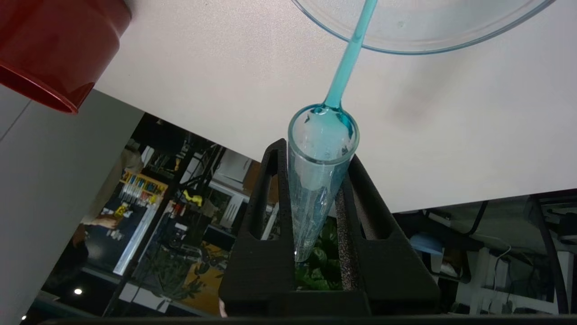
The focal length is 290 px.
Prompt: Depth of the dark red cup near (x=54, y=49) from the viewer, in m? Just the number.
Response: 0.183

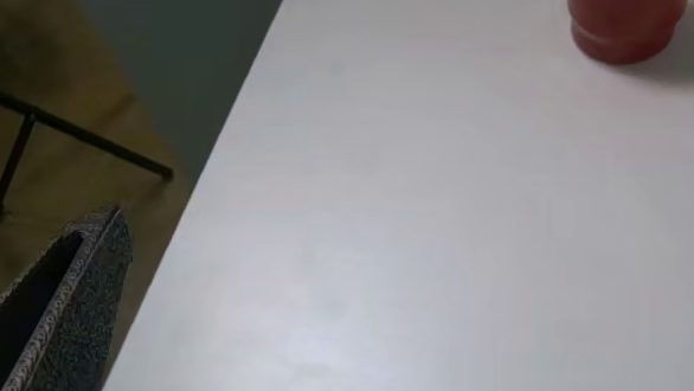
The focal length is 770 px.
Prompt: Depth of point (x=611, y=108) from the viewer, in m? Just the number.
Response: 0.506

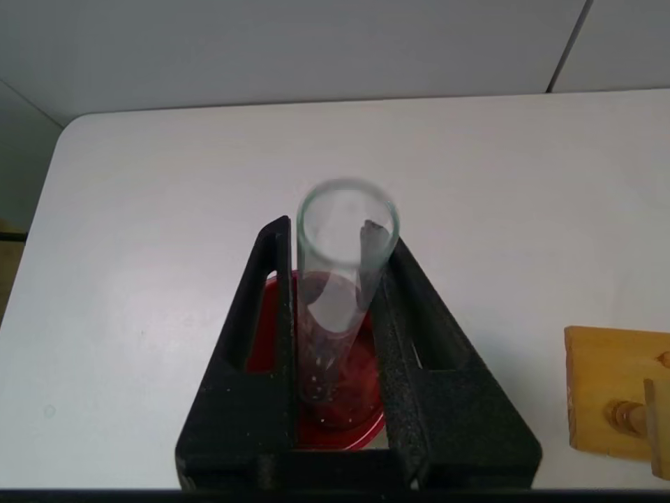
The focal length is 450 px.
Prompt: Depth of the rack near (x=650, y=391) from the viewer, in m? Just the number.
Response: 0.182

